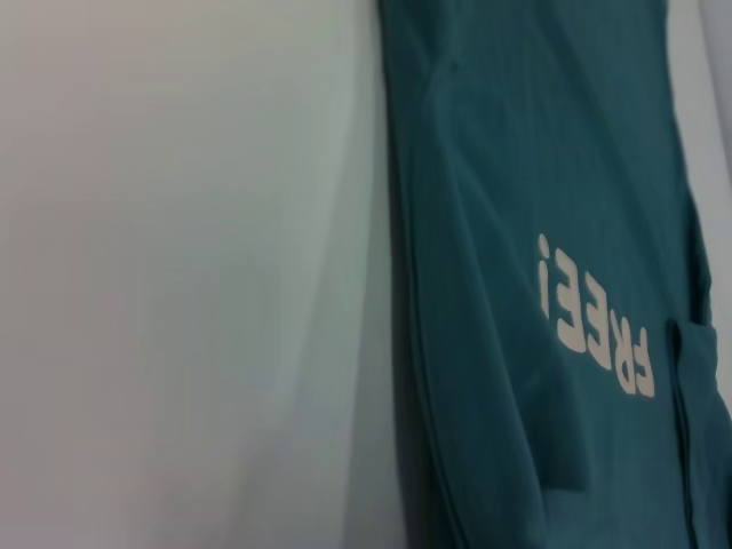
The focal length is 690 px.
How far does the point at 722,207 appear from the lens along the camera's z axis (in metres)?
0.87

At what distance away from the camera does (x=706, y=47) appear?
1.04 metres

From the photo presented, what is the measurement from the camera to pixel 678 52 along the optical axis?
0.84 metres

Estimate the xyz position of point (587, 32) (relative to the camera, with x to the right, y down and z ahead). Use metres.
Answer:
(0.169, -0.183, 0.521)

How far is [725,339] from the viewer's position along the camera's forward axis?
2.307 ft

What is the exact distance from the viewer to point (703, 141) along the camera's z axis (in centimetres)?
85.6

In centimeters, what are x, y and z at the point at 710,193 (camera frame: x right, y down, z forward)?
(40.9, -10.0, 81.7)

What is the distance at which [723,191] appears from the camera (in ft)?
2.97

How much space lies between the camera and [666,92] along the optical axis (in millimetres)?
724

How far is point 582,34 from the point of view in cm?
51.1

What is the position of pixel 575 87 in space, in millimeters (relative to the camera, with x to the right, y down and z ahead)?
(147, -130, 475)

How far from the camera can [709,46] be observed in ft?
3.42
